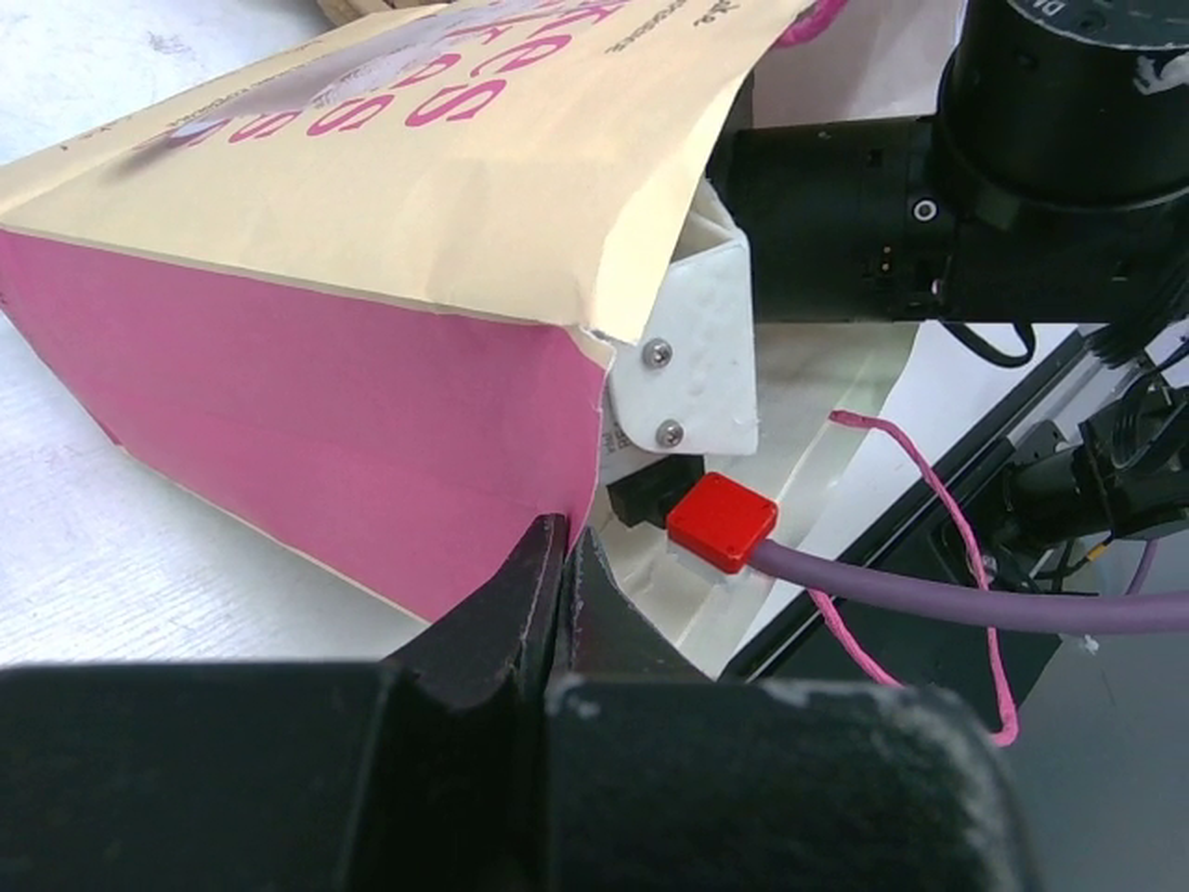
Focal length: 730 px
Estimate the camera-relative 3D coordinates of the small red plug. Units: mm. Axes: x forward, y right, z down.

(155, 27, 14)

